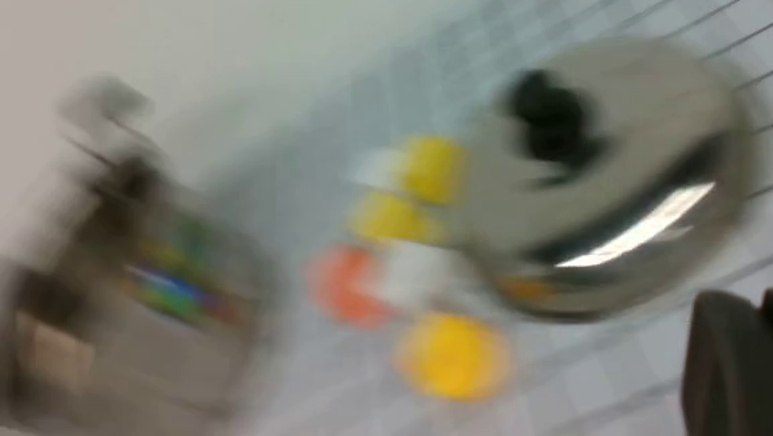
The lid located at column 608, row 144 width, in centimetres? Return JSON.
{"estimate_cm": 18.7}
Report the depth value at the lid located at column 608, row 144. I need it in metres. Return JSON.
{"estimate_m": 0.506}
